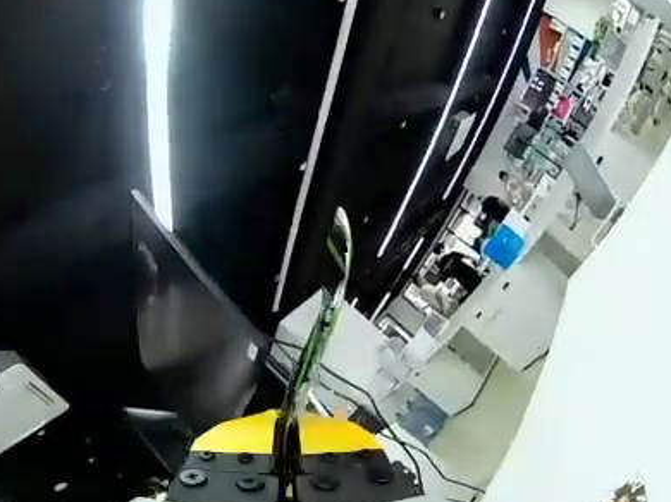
Q1. How far does the spot at (35,35) lie from the point of view of this shot (m)?
A1. Somewhere near 0.97 m.

Q2. How far does the spot at (377,219) lie from the point of view of this shot (m)?
A2. Somewhere near 5.04 m.

Q3. How far does the spot at (169,241) lie from the point of view of this shot (m)?
A3. Somewhere near 0.49 m.

Q4. How far does the spot at (463,313) lie from the point of view of this shot (m)?
A4. Somewhere near 3.29 m.

